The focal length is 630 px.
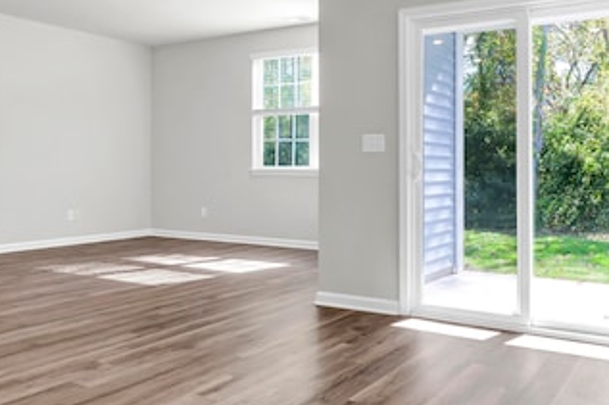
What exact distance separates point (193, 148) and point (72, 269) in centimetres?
290

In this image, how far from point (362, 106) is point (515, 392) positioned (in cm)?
223

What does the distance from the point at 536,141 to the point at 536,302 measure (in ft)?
3.22

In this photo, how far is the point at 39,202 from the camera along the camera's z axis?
798 cm

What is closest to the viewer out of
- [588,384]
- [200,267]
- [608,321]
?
[588,384]

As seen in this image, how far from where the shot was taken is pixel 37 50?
7.86 meters

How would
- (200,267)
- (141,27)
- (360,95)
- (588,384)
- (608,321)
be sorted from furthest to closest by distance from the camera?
(141,27) → (200,267) → (360,95) → (608,321) → (588,384)

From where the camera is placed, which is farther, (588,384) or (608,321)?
(608,321)

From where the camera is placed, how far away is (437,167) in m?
4.11

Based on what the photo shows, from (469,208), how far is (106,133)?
6051 mm

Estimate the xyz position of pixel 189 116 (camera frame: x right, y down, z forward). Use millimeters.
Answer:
(-1566, -1203, 8837)

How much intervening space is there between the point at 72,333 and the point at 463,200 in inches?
100

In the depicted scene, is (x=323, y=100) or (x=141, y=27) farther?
(x=141, y=27)

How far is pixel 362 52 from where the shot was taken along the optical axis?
4.28 meters

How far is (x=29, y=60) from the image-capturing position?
780 centimetres

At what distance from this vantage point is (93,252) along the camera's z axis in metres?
7.66

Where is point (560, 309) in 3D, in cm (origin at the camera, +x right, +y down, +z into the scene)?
(156, 65, 376)

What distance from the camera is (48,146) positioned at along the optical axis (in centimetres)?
806

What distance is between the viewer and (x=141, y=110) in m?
9.13

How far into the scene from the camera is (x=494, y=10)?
3751mm

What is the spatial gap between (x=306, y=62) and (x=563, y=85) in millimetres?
4516

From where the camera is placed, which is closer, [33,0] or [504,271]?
[504,271]

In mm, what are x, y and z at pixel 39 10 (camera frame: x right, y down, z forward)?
(-2934, -2153, 7237)
